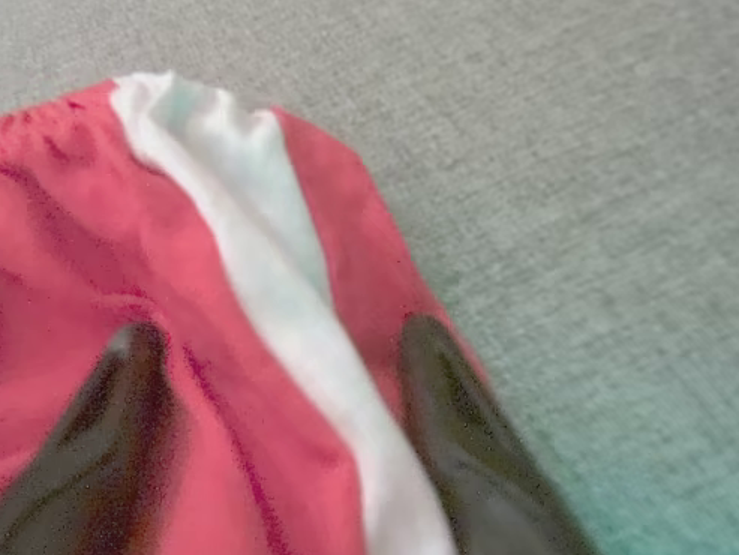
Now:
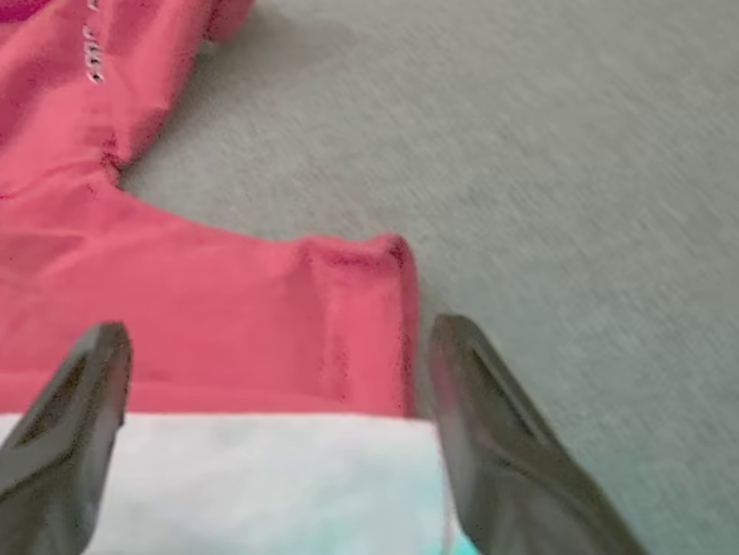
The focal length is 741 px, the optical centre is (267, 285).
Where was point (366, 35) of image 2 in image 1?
out of view
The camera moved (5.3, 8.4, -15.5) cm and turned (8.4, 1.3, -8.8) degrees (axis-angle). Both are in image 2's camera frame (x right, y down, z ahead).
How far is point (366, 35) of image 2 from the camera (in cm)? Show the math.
Same point in image 1: out of view, so can't triangulate
Estimated depth ≈ 27.8 cm
